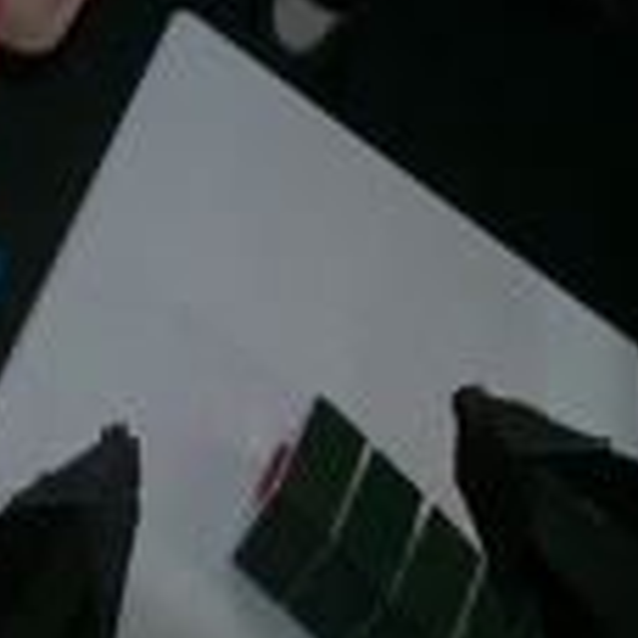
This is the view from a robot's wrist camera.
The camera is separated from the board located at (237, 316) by 33 cm.
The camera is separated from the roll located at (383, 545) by 27 cm.
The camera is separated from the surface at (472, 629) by 27 cm.
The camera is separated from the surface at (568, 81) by 54 cm.
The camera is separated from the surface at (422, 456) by 35 cm.
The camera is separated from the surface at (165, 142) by 36 cm.
